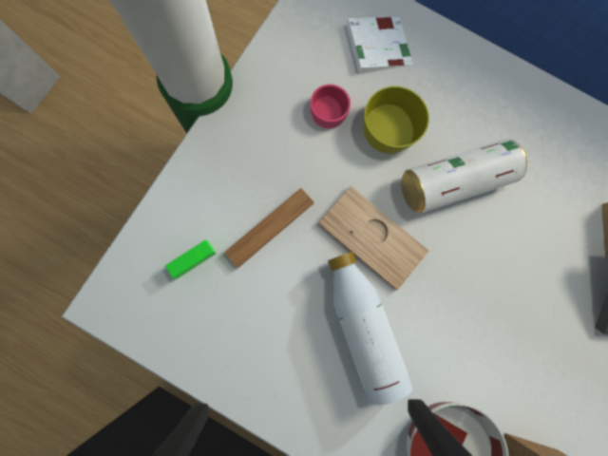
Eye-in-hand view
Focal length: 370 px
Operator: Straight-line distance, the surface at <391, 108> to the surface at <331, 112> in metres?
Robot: About 0.08 metres
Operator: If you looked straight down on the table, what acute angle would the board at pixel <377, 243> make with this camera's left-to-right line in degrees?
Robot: About 40 degrees
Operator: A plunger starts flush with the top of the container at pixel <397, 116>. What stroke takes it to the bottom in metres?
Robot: About 0.03 metres
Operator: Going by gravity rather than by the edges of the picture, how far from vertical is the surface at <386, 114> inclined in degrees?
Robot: About 90 degrees
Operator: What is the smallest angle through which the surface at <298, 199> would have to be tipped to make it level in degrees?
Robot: About 0 degrees
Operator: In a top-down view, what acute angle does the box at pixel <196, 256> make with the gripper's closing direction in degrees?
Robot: About 33 degrees
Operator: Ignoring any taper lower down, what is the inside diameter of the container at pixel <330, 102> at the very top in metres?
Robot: About 0.04 metres
